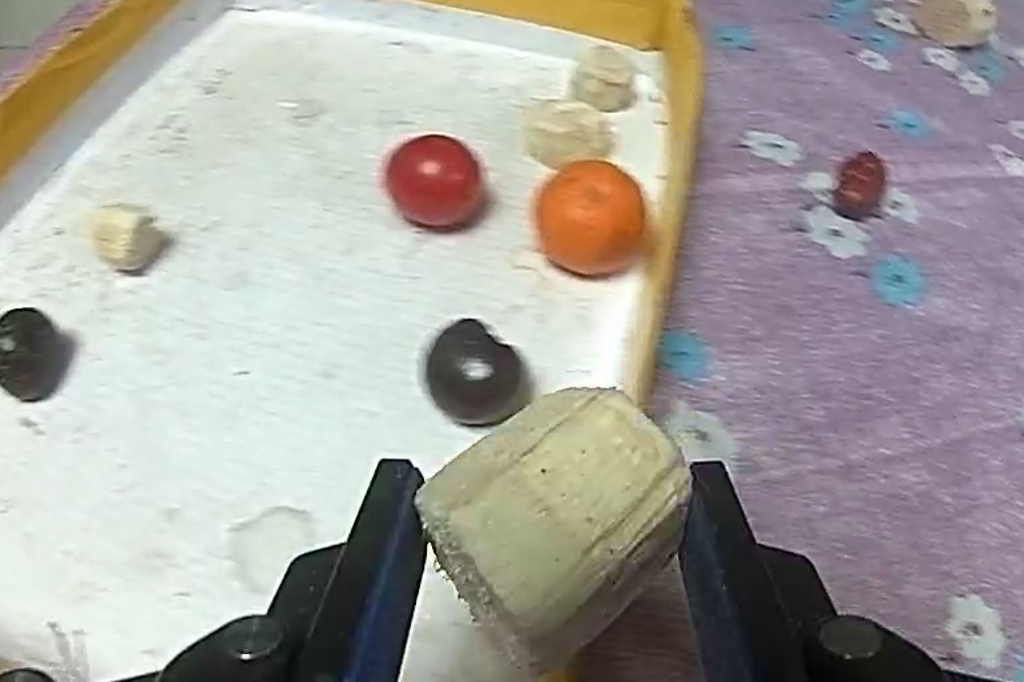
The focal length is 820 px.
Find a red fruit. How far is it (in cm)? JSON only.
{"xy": [435, 180], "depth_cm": 24.4}
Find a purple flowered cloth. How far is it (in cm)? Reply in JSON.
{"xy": [960, 330], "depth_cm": 24.4}
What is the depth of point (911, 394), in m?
0.23
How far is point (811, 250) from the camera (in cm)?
26.7
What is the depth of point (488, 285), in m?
0.24
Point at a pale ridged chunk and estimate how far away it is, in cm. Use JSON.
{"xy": [557, 539], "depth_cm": 9.6}
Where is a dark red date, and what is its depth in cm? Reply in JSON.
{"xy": [861, 184], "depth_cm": 27.5}
